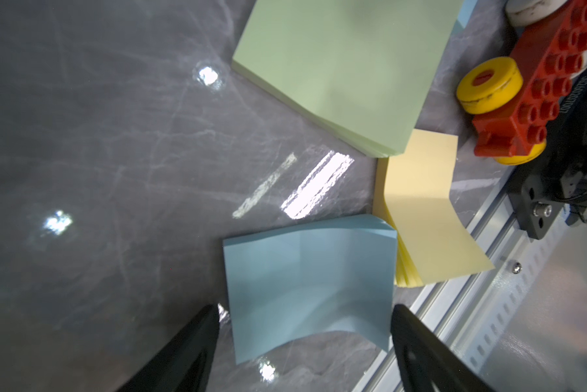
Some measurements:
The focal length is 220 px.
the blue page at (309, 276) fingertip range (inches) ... 0.6
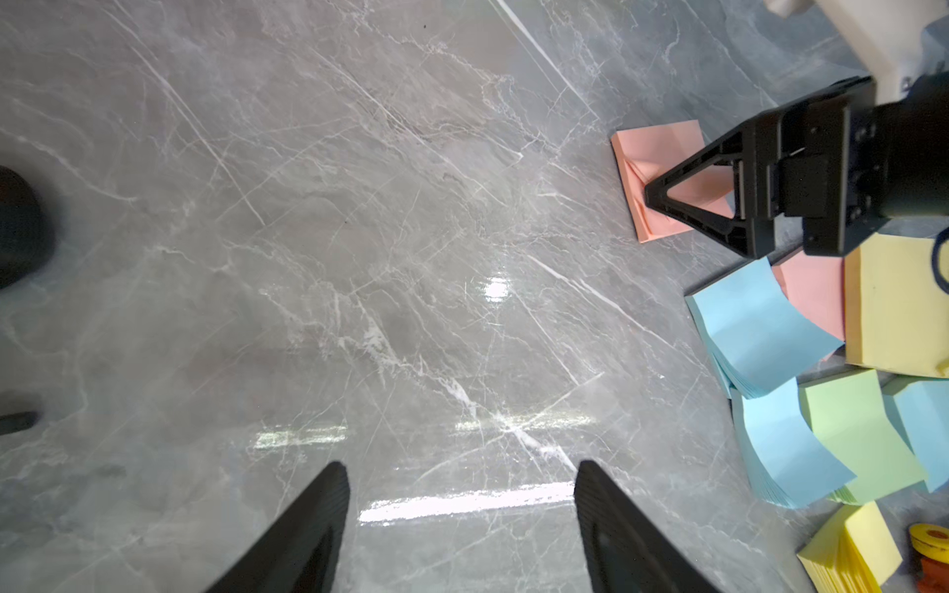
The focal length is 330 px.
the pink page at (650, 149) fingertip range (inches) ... 9.8
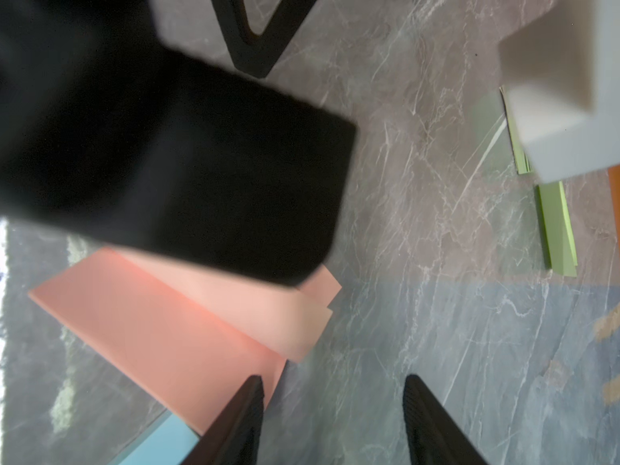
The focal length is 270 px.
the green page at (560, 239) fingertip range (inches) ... 10.1
